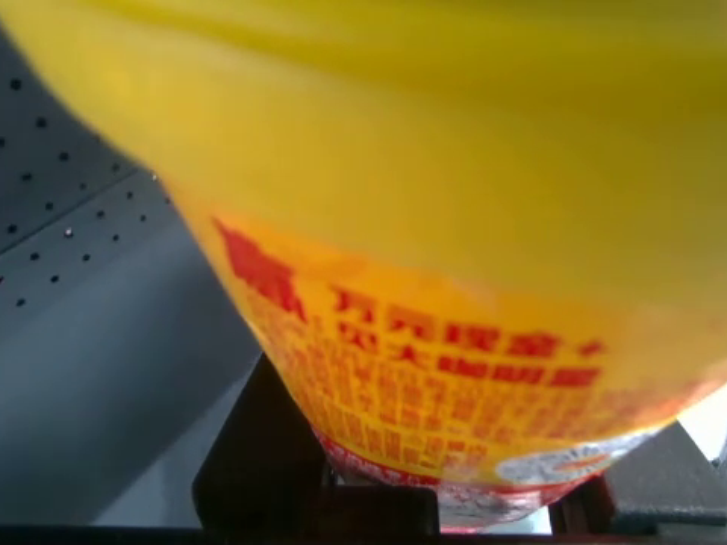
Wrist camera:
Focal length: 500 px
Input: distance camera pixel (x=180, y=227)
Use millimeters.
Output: That's 415 mm.
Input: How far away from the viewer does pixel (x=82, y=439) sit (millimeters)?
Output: Approximately 302 mm.
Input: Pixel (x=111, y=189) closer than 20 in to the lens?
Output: yep
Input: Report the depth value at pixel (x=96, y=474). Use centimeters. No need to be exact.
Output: Its depth is about 29 cm.
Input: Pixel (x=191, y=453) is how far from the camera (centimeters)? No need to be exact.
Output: Its depth is about 30 cm.
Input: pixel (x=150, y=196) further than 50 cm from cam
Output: nope
